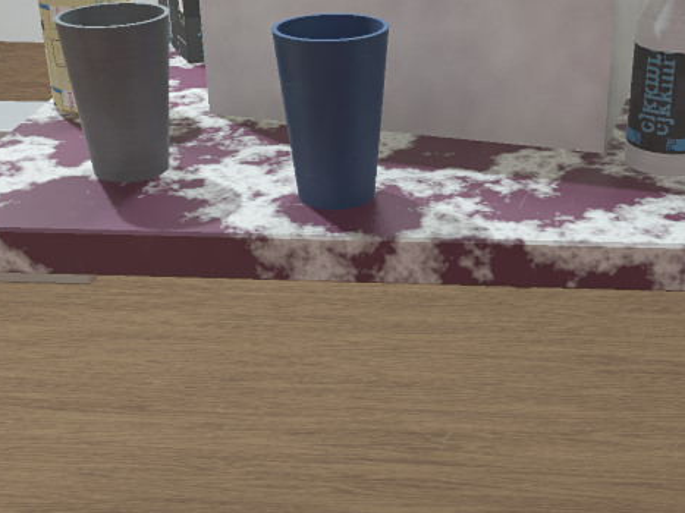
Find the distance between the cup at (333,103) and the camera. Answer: 57.2 centimeters
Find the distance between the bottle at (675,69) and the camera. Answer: 60.9 centimeters
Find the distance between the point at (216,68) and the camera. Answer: 76.3 centimeters
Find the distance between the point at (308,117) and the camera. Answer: 58.1 centimeters
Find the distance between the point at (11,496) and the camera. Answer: 166.3 centimeters
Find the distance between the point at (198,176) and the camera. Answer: 66.4 centimeters
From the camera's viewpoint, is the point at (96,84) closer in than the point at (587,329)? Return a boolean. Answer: true
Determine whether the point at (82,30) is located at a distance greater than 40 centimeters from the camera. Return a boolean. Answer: true
